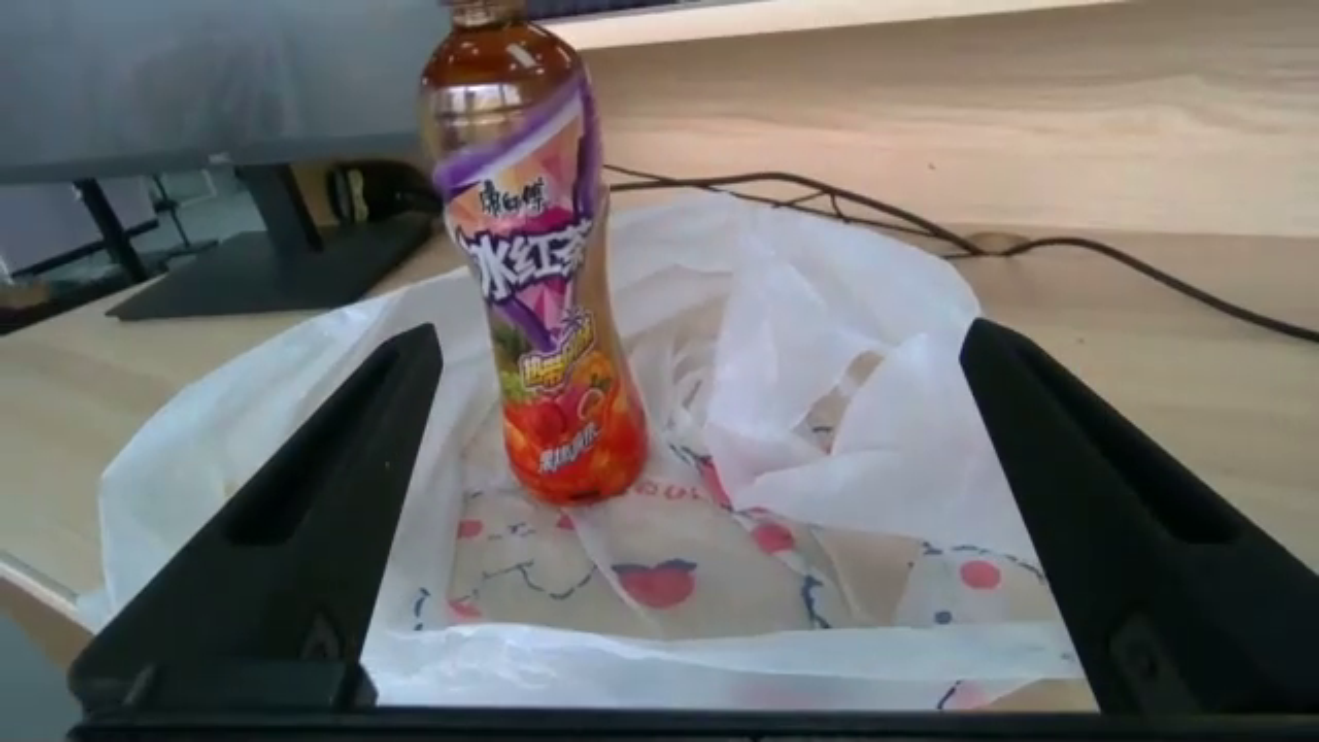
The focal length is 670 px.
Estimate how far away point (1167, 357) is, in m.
0.341
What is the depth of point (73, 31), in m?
0.528
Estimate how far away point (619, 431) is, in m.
0.290
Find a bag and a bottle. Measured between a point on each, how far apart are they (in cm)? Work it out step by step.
Bag: pixel (804, 576), depth ≈ 25.1 cm
Bottle: pixel (510, 124), depth ≈ 21.4 cm
Gap across the image ≈ 18.7 cm
Depth gap = 25.1 - 21.4 = 3.7 cm
Distance = √(gap across the image² + depth gap²) = √(18.7² + 3.7²) = 19.1 cm
